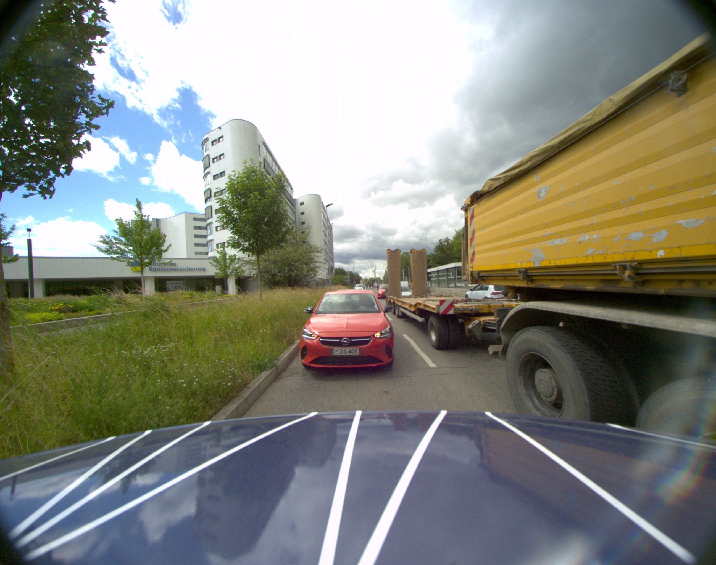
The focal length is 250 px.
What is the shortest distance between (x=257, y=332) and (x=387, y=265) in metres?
9.27

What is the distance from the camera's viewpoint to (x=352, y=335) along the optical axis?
13.6 ft

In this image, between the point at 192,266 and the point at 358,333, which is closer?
the point at 358,333

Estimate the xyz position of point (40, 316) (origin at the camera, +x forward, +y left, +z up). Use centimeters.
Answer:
(1026, 1301, -129)

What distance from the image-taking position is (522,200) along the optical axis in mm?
2340

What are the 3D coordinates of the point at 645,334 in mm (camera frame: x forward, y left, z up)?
(1706, -1945, -334)

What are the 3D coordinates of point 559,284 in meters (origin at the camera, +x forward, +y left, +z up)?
(1.96, -1.55, 0.01)

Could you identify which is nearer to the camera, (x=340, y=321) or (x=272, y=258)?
(x=340, y=321)

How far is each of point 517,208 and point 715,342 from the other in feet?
5.03

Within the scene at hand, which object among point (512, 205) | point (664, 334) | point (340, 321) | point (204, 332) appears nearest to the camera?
point (664, 334)

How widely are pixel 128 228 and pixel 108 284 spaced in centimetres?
3820

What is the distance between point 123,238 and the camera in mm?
15195

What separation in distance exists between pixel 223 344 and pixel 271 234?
646cm

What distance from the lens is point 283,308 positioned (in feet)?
26.3

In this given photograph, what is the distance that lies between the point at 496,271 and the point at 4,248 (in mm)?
22522

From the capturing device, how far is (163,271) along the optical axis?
3362cm

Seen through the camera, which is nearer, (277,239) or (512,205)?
(512,205)

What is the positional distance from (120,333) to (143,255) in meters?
12.6

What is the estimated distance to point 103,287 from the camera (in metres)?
44.6

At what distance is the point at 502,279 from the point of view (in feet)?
8.92

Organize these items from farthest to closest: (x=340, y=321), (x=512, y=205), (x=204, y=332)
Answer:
(x=204, y=332) → (x=340, y=321) → (x=512, y=205)

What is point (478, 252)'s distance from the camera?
3.27 meters

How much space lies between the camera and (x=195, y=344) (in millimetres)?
4733
